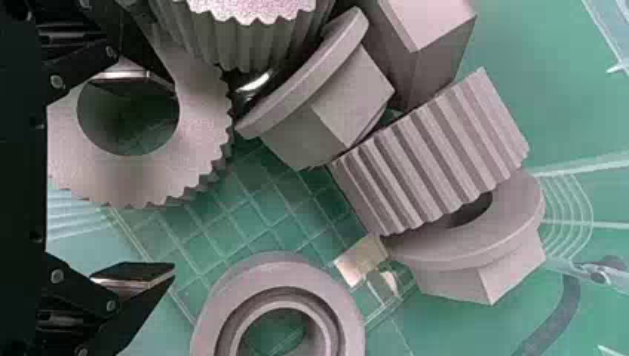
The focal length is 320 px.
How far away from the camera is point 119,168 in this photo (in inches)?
7.46

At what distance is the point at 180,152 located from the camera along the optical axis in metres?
0.195
